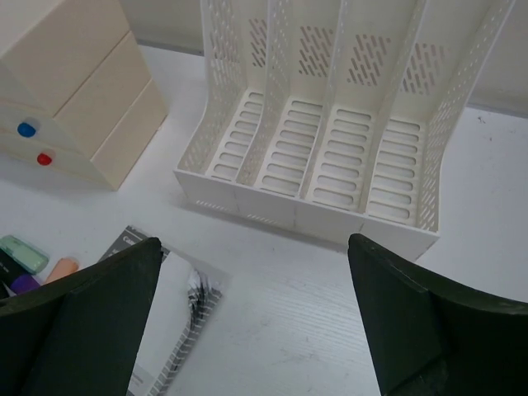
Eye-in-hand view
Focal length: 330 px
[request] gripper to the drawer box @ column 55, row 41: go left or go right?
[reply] Left.
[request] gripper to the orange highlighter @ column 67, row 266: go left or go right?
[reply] Left.
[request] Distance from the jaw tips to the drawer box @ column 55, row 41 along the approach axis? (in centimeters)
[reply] Approximately 26.6 cm.
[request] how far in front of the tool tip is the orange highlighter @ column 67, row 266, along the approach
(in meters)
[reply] Approximately 0.132 m.
